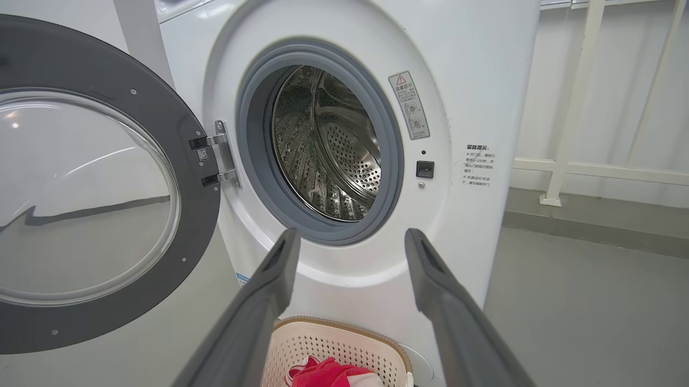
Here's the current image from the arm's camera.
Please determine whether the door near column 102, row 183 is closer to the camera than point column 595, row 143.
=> Yes.
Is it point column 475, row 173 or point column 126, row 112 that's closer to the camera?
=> Point column 475, row 173.
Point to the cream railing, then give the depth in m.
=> column 570, row 107, 0.88 meters
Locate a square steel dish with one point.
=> No square steel dish visible.
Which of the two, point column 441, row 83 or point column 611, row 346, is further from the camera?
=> Point column 611, row 346.
